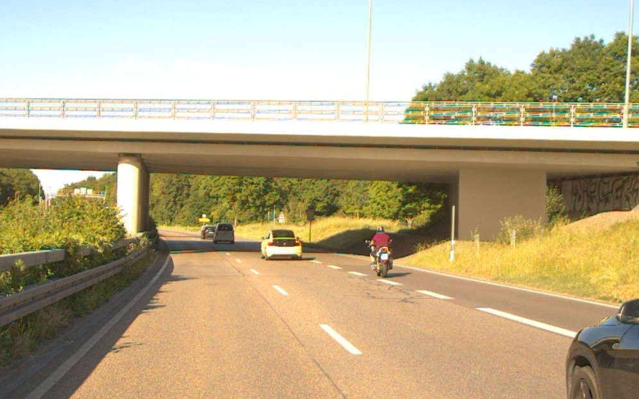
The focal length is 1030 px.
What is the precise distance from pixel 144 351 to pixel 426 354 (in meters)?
3.52

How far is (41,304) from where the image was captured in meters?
13.5

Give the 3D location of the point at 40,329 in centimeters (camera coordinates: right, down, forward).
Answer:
(-361, 160, 1313)

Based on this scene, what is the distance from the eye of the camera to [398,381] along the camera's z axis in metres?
10.5

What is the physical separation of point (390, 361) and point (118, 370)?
10.5 ft

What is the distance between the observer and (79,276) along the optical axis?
17.6 meters

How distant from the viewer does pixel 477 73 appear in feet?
266

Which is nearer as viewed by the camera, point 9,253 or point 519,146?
point 9,253

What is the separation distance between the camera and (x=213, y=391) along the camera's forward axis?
32.0 feet

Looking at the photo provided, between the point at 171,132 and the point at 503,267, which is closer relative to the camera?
the point at 503,267

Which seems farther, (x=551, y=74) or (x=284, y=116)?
(x=551, y=74)

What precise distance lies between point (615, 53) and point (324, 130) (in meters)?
33.4

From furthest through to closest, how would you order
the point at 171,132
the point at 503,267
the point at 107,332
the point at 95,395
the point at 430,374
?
the point at 171,132 > the point at 503,267 > the point at 107,332 > the point at 430,374 > the point at 95,395

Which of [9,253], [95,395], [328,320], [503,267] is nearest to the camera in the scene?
[95,395]

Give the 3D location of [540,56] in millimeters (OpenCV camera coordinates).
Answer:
(16375, -10125, 78801)

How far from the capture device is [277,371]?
11152 millimetres

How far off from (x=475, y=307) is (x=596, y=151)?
31.0 metres

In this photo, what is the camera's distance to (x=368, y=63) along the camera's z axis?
2628 inches

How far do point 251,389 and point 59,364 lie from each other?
108 inches

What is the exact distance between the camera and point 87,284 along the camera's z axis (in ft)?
60.6

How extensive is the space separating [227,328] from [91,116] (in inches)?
1598

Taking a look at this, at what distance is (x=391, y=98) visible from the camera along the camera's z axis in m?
49.9

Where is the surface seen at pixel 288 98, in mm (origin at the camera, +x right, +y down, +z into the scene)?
(-1541, -4746, 51202)
